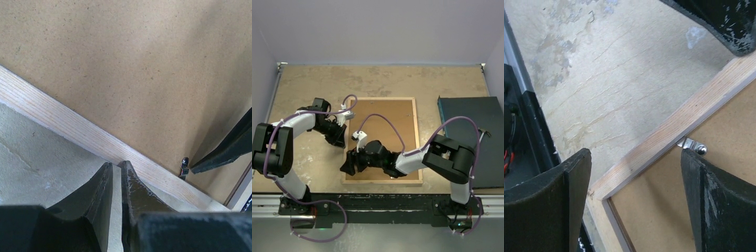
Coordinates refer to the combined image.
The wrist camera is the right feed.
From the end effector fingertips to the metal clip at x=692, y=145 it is 38 millimetres.
